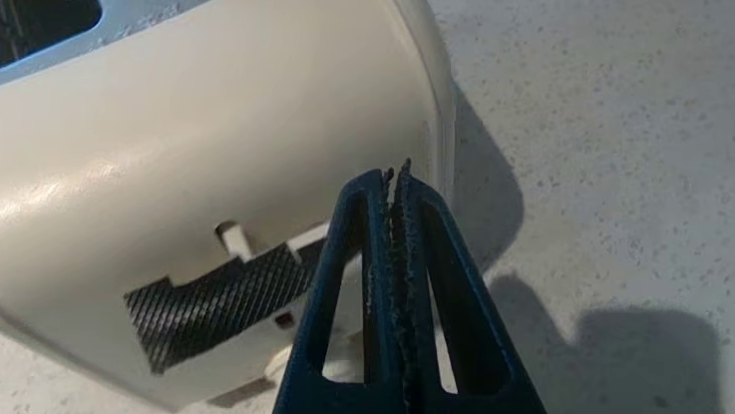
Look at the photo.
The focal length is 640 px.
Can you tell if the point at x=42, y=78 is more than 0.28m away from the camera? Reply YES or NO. NO
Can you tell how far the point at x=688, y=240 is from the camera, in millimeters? About 294mm
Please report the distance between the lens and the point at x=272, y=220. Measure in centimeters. About 14.2cm
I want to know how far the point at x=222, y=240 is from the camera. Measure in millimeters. About 140mm
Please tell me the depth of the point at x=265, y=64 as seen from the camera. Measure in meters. About 0.135m
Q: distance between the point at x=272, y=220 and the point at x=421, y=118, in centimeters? About 4.0cm
